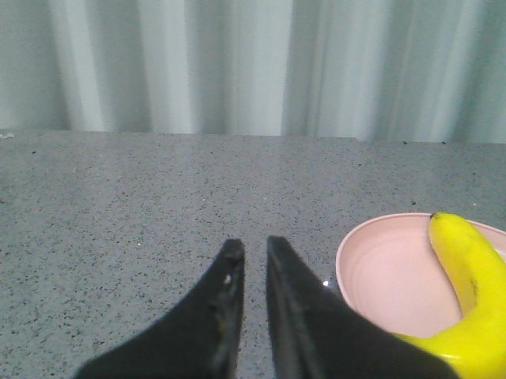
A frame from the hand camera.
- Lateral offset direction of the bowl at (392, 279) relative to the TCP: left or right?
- right
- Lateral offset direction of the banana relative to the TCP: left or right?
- right
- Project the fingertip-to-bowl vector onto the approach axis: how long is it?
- 7.6 inches
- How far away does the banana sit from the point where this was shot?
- 9.3 inches
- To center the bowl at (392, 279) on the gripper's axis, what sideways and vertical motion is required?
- right 4.9 inches; down 5.4 inches
